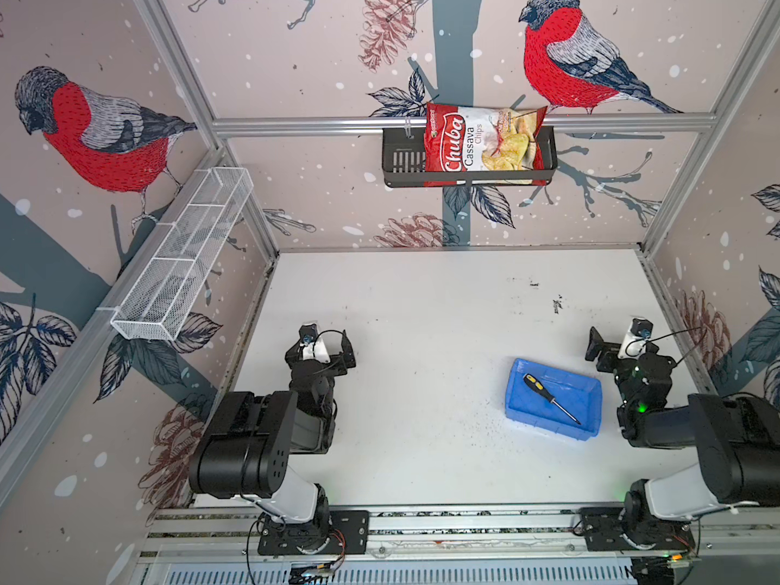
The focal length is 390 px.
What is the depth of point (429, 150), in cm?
90.8
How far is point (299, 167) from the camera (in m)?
1.065
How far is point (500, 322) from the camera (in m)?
1.060
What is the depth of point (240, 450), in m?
0.462
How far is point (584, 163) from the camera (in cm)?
105.0
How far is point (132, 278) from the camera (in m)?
0.687
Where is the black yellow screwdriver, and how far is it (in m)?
(535, 383), 0.919 m
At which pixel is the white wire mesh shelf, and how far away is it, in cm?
(157, 307), 70.7 cm
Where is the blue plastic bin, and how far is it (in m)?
(582, 396), 0.920 m
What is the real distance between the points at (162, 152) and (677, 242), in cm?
134.2
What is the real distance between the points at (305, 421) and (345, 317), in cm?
46.3
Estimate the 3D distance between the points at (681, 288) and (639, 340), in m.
0.470
